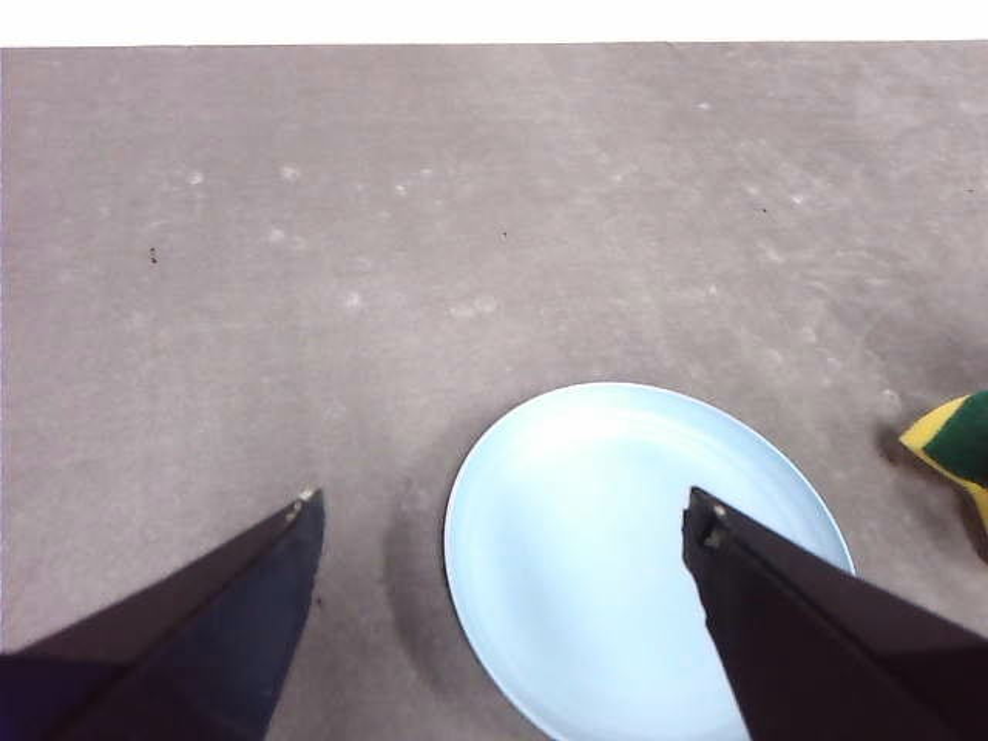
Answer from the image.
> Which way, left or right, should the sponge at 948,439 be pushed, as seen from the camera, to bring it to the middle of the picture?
left
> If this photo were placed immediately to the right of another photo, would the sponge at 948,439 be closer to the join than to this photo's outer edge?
no
